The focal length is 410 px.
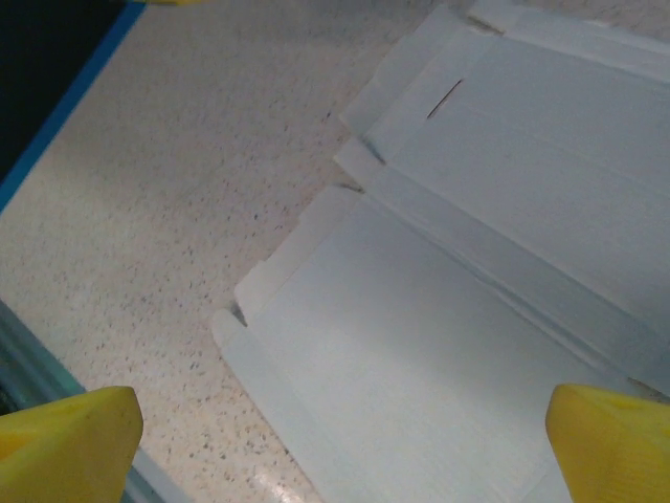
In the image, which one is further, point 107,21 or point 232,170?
point 107,21

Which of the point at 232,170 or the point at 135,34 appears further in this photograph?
the point at 135,34

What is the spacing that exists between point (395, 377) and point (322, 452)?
6.2cm

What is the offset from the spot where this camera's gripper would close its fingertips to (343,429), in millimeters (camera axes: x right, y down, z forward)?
(3, 69, 150)

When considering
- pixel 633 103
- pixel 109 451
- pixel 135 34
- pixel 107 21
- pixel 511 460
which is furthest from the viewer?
pixel 107 21

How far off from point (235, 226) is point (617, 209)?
0.876ft

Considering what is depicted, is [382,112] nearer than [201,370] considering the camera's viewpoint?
No

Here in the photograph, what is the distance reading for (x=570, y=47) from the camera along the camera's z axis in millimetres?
278

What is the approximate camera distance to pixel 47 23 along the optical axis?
0.55 meters

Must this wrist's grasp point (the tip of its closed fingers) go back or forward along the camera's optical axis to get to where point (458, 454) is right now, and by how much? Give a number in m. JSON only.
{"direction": "forward", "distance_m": 0.122}

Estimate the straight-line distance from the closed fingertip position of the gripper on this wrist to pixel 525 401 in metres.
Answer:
0.16

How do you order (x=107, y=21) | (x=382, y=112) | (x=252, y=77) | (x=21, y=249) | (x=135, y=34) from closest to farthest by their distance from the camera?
(x=382, y=112), (x=252, y=77), (x=21, y=249), (x=135, y=34), (x=107, y=21)

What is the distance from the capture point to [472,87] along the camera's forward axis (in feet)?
0.98

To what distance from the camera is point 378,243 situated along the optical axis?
0.28 meters

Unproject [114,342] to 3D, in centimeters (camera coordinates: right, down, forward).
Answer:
(-19.0, 7.4, 34.8)

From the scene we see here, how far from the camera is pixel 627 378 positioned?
198mm

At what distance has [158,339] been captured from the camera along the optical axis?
329 millimetres

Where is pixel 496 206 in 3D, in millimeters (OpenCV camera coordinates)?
(101, -31, 257)

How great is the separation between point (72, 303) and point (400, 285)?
12.66 inches

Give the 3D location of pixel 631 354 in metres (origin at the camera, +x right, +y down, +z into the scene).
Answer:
(0.146, 0.049, 0.201)

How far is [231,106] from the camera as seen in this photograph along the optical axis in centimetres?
40.4

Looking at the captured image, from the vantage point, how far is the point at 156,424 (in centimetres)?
29.9

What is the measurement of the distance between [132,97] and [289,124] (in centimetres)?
25.3

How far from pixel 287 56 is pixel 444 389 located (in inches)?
13.24

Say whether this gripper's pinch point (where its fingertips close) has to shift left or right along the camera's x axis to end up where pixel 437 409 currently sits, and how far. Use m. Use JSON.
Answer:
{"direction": "right", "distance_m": 0.055}

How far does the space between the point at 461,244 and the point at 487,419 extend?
0.10 meters

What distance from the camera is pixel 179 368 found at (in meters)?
0.31
